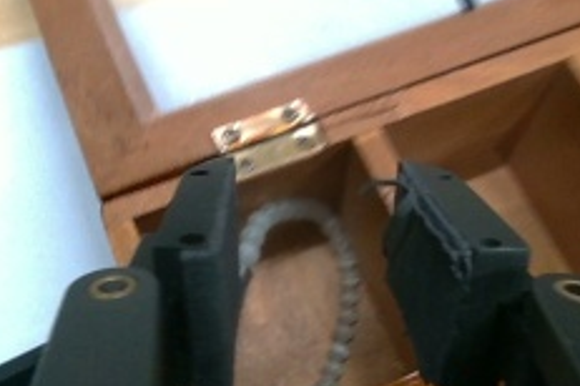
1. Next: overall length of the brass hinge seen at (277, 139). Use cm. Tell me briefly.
The span of the brass hinge seen at (277, 139) along its longest direction is 2.4 cm.
